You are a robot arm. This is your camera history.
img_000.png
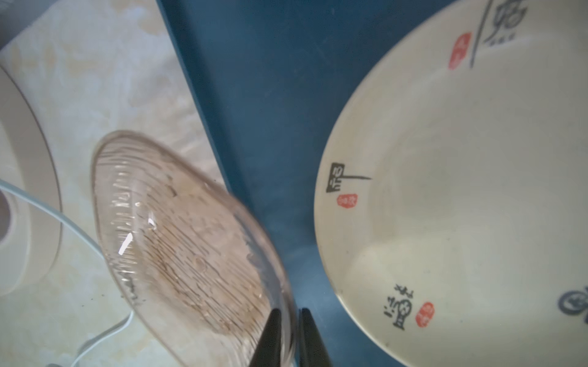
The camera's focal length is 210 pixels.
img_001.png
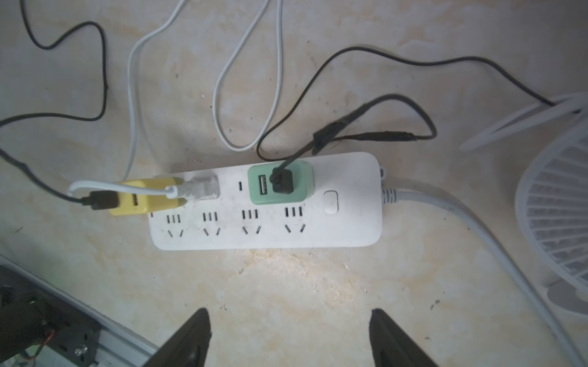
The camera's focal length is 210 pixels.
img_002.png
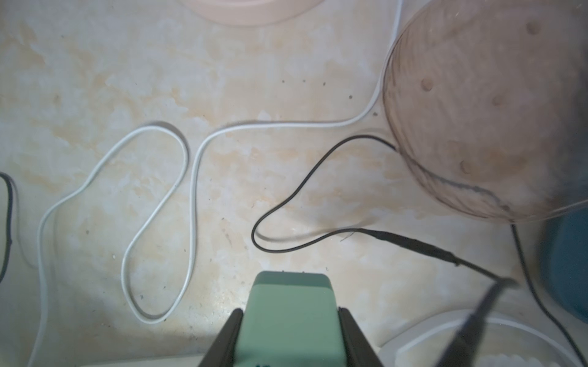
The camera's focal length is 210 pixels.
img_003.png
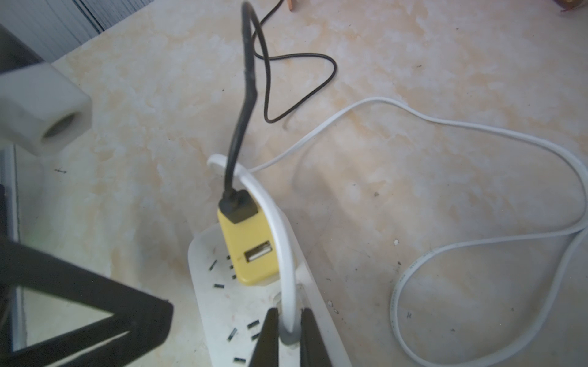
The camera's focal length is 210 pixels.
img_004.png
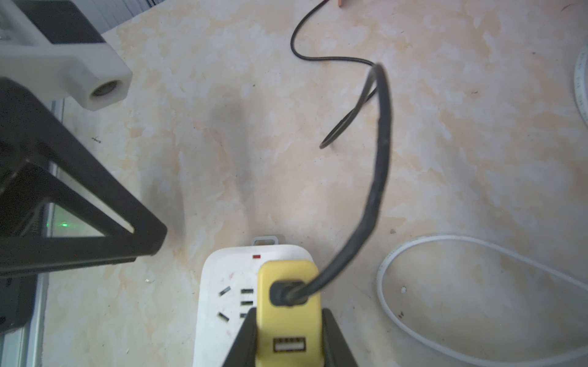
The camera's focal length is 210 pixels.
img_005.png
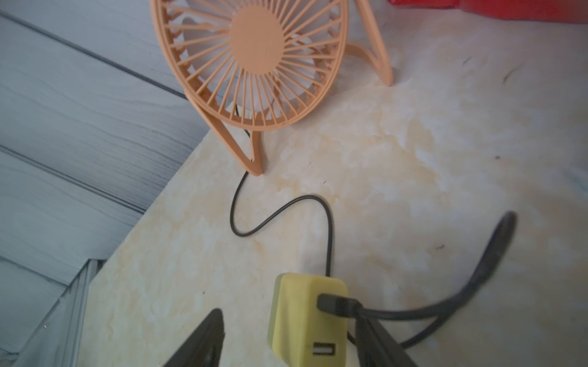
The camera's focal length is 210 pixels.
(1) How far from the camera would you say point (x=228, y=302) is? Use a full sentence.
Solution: The range from the camera to point (x=228, y=302) is 17.7 centimetres.
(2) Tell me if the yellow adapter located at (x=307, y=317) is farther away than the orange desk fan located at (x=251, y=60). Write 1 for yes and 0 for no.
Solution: 0
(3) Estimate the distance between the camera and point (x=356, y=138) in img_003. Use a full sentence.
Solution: Point (x=356, y=138) in img_003 sits 17.5 centimetres from the camera.
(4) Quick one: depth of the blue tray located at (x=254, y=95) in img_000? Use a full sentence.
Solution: The camera sees the blue tray located at (x=254, y=95) in img_000 at a depth of 10.7 centimetres.
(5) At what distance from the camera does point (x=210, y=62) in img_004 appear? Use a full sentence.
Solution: Point (x=210, y=62) in img_004 lies at roughly 23.7 centimetres from the camera.
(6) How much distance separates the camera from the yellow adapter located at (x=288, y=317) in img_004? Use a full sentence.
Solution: The camera's distance to the yellow adapter located at (x=288, y=317) in img_004 comes out to 7.2 centimetres.
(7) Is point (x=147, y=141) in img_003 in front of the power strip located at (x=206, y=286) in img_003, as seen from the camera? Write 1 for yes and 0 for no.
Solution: 0
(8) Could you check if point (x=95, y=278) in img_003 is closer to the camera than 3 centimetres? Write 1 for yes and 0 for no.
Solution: 0
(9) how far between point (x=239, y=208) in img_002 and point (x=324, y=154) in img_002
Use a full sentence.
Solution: The 3D distance between point (x=239, y=208) in img_002 and point (x=324, y=154) in img_002 comes to 8.2 centimetres.
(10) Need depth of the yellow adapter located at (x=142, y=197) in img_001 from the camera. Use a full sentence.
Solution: The camera's distance to the yellow adapter located at (x=142, y=197) in img_001 comes out to 16.2 centimetres.
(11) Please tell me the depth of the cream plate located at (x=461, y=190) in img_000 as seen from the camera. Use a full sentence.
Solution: The camera's distance to the cream plate located at (x=461, y=190) in img_000 comes out to 8.7 centimetres.
